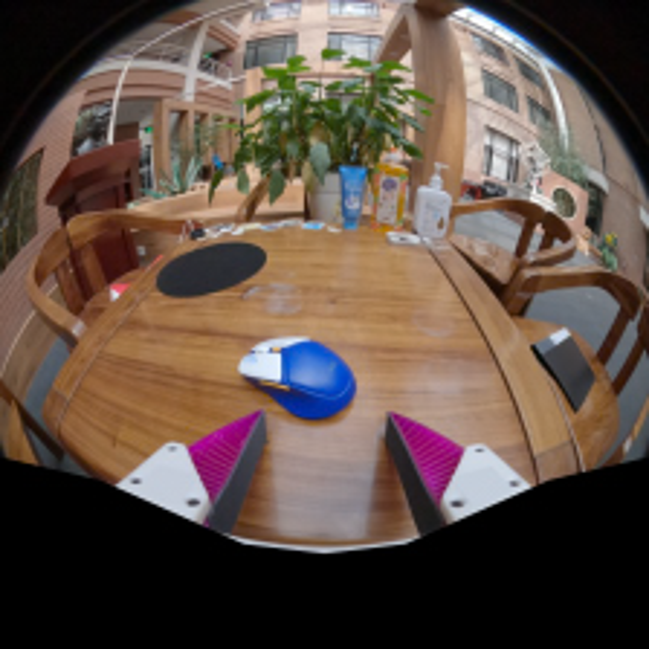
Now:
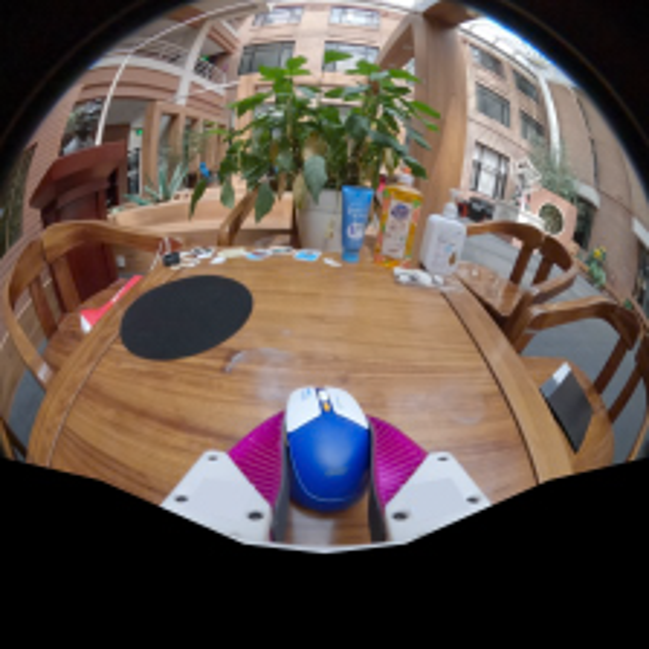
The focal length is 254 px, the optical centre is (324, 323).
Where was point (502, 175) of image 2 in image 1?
[514, 159]
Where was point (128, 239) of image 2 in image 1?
[153, 223]
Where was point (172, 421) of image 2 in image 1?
[199, 331]
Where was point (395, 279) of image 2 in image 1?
[387, 240]
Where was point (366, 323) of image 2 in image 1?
[357, 268]
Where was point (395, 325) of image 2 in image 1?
[381, 270]
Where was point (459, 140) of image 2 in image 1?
[460, 124]
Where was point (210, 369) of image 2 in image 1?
[231, 298]
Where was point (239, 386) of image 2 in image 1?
[252, 306]
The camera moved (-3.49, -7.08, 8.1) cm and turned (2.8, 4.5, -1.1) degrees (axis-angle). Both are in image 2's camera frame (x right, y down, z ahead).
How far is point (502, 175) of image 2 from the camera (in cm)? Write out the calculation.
Match in image 1: (514, 159)
Lens distortion: too large to triangulate
Depth by eye ≈ 501.2 cm
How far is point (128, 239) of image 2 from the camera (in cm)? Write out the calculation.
Match in image 1: (153, 223)
Lens distortion: too large to triangulate
Depth by eye ≈ 63.3 cm
